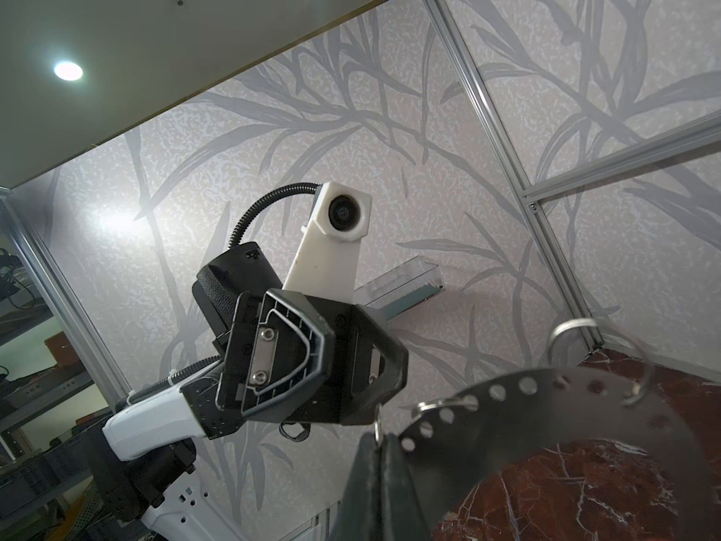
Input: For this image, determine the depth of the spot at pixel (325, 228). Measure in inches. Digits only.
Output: 7.9
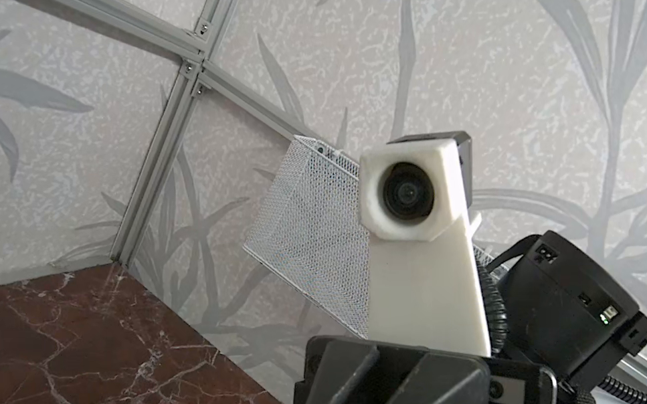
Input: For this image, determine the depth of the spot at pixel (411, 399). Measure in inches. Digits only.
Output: 5.0
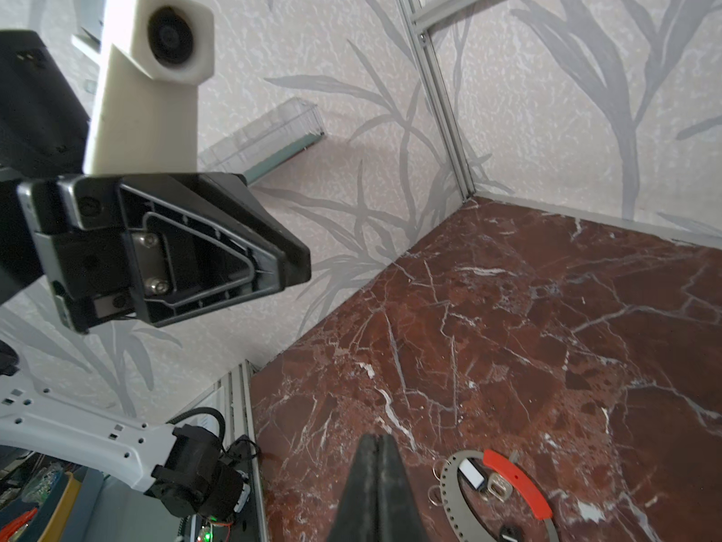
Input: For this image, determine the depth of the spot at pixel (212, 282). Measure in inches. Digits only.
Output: 6.5
